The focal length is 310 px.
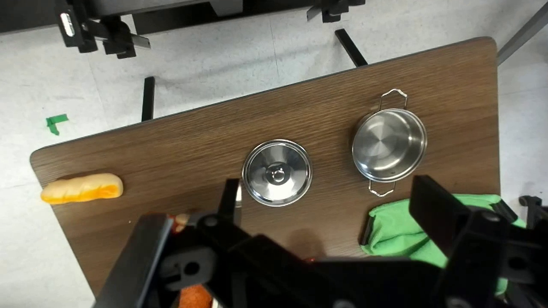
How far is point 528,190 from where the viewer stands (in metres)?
1.301

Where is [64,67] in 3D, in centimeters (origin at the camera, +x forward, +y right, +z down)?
(105.7, -70.5, -29.4)

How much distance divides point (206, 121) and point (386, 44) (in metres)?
0.927

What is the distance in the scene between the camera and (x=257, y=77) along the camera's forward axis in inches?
43.86

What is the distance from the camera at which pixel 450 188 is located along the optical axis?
47.5 centimetres

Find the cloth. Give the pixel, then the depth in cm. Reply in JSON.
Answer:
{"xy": [396, 227], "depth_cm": 47.9}

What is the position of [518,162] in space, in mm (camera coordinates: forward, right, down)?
(1261, 981, 29)

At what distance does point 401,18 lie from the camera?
3.646 feet

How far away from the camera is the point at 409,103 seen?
1.433 feet

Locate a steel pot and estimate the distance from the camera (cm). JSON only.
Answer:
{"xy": [389, 146], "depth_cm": 44.6}

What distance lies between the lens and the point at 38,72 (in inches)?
41.44

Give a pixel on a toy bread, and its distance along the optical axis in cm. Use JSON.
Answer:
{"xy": [81, 188], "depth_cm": 41.4}

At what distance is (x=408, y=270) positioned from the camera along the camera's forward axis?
9.2 cm

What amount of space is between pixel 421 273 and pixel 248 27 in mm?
1103

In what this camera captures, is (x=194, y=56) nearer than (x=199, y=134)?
No

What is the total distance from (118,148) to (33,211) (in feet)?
3.448

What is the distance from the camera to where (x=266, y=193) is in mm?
452

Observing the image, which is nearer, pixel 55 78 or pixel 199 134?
pixel 199 134

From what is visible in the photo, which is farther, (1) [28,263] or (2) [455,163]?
(1) [28,263]

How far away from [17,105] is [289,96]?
1.112 meters
